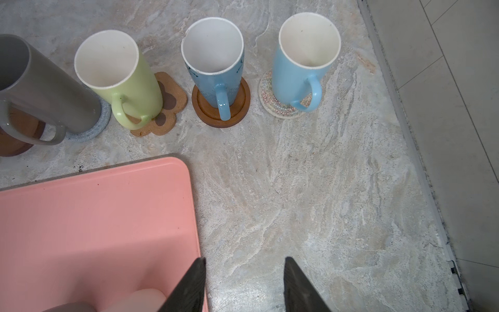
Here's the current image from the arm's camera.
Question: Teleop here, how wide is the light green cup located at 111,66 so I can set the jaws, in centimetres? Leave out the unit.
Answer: 7.3

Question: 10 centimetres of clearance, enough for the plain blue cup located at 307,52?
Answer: yes

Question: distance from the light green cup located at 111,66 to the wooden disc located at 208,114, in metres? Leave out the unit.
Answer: 0.155

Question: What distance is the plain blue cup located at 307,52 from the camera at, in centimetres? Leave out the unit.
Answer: 28.2

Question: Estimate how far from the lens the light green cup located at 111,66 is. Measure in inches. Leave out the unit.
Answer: 10.3

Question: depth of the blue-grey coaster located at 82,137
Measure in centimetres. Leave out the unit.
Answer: 31.6

